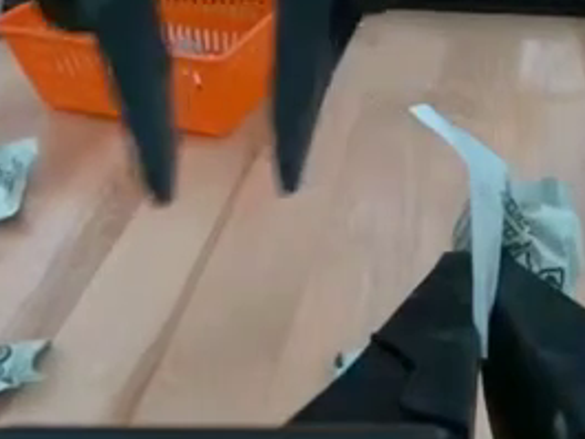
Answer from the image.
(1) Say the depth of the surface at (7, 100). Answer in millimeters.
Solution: approx. 470 millimeters
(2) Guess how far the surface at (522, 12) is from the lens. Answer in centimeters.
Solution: approx. 51.6 centimeters
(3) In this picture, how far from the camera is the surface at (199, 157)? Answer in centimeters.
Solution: approx. 40.0 centimeters
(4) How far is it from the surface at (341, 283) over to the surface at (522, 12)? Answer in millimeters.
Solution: approx. 314 millimeters
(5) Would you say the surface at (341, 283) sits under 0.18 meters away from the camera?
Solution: no
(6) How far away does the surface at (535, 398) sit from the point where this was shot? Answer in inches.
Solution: approx. 2.9 inches
